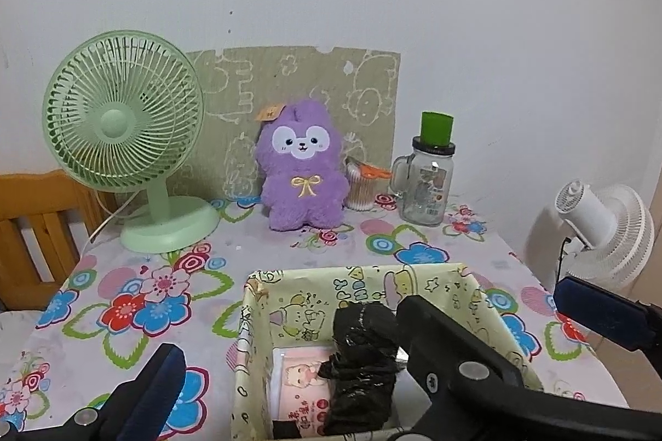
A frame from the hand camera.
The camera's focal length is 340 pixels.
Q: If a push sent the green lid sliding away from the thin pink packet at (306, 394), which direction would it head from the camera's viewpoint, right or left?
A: right
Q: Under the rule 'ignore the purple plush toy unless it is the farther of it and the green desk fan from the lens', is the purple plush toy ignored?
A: no
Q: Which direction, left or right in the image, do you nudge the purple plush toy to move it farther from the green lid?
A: left
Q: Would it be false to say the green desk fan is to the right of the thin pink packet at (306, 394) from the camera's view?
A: yes
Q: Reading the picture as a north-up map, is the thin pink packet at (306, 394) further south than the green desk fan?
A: yes
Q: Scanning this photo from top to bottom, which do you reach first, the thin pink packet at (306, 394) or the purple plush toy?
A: the purple plush toy
